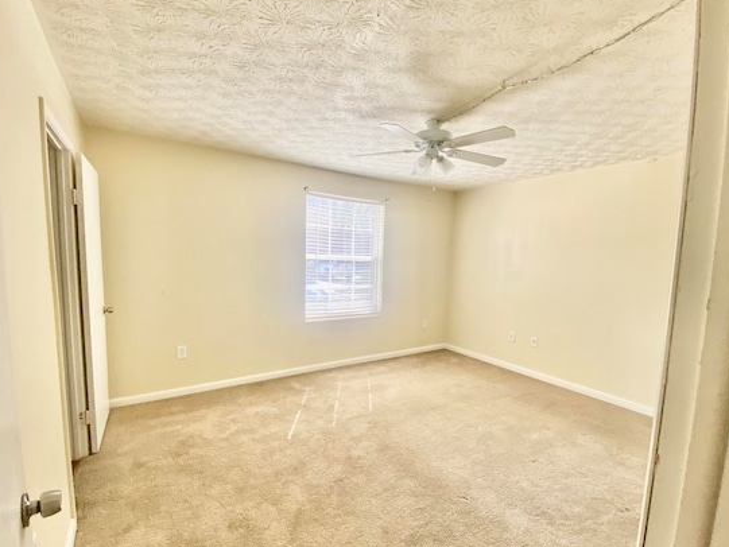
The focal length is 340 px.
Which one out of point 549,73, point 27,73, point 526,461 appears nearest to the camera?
point 27,73

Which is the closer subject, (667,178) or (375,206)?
(667,178)

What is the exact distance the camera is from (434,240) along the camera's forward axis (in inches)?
188

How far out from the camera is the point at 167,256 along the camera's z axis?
3052 millimetres

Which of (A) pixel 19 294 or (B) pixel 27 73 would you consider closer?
(A) pixel 19 294

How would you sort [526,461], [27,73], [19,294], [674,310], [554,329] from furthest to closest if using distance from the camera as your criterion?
[554,329]
[526,461]
[27,73]
[19,294]
[674,310]

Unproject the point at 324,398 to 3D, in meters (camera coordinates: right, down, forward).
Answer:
(-0.38, 1.19, 3.16)

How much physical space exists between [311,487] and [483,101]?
251cm

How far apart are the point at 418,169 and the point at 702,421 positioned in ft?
8.10

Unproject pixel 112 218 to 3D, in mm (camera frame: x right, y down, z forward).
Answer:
(-2055, -433, 2836)

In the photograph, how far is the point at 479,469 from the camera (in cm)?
213

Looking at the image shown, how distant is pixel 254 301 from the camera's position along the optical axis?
3.47 m

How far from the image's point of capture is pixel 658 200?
3.00 meters

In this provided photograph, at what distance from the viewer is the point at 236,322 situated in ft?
11.1

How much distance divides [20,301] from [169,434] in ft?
5.77

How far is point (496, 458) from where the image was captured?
7.42ft

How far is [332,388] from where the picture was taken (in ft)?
11.1

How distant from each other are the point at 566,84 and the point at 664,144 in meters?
1.51

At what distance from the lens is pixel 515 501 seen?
185 cm

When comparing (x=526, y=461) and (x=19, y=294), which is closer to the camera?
(x=19, y=294)

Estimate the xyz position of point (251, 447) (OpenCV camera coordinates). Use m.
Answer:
(-0.78, 1.21, 2.30)

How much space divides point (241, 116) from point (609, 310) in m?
3.66

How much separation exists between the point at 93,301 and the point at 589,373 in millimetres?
4338
